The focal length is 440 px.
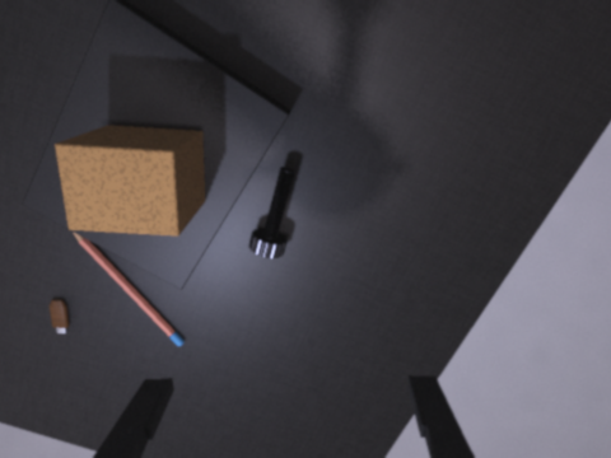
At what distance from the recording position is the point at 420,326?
0.395 m

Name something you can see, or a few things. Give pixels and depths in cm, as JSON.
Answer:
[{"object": "pencil", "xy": [130, 290], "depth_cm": 38.3}, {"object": "bolt", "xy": [270, 235], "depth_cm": 34.6}, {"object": "box", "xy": [133, 180], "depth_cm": 25.7}, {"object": "plug", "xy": [59, 314], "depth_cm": 39.5}]

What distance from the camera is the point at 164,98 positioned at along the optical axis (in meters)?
0.304

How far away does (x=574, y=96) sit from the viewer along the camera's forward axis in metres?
0.316

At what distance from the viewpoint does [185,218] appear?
281 mm

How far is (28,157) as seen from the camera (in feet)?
1.146

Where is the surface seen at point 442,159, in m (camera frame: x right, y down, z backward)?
(0.105, -0.053, -0.338)

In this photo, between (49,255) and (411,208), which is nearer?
(411,208)

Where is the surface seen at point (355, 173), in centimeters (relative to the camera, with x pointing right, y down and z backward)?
(3.9, -4.3, -34.4)

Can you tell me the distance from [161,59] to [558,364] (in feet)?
4.389

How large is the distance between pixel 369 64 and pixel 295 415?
12.98 inches

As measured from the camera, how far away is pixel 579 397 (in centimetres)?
127.6

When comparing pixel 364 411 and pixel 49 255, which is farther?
pixel 364 411

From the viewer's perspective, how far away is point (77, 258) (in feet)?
1.250

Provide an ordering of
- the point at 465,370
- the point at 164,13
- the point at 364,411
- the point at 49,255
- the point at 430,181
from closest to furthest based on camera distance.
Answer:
the point at 164,13 < the point at 430,181 < the point at 49,255 < the point at 364,411 < the point at 465,370

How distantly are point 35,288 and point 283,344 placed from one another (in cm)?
22.0

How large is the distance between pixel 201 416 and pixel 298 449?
10.4cm

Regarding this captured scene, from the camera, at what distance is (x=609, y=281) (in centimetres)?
113.2
